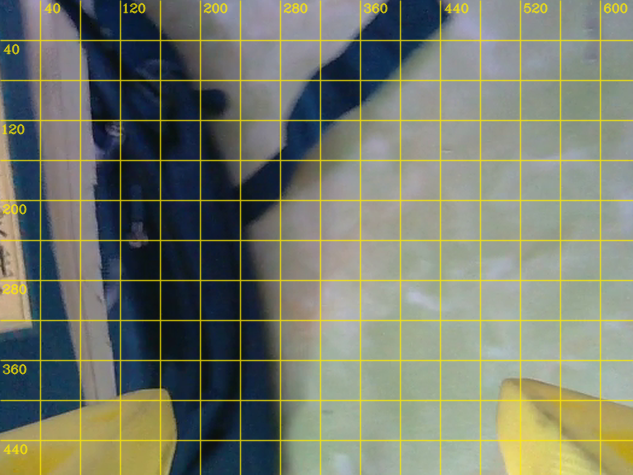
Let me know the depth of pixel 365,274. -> about 7.8 in
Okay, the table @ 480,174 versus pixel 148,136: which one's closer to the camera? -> the table @ 480,174
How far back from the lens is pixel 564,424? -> about 2.8 in
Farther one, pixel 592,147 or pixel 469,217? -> pixel 469,217
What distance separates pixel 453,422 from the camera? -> about 6.7 in
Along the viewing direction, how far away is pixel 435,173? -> about 6.8 in
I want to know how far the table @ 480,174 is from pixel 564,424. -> about 4.1 in
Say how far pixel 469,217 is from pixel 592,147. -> about 1.7 in
